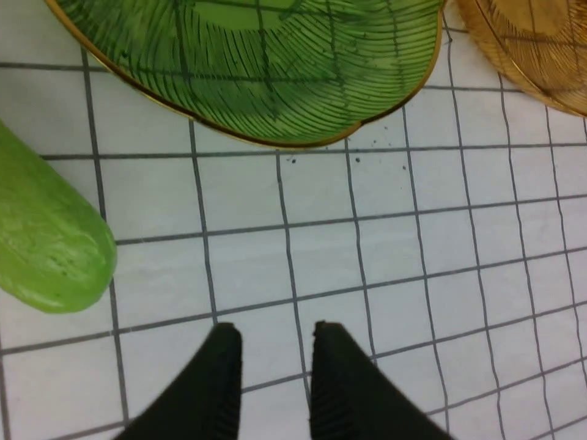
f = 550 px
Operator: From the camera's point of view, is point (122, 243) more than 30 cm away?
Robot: No
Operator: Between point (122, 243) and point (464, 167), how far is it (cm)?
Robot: I get 24 cm.
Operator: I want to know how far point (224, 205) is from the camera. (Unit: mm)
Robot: 283 mm from the camera.
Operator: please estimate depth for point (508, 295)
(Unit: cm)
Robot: 39 cm or so.
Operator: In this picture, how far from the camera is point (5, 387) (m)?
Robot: I'd say 0.22 m.
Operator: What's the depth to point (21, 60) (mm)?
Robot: The depth is 237 mm.
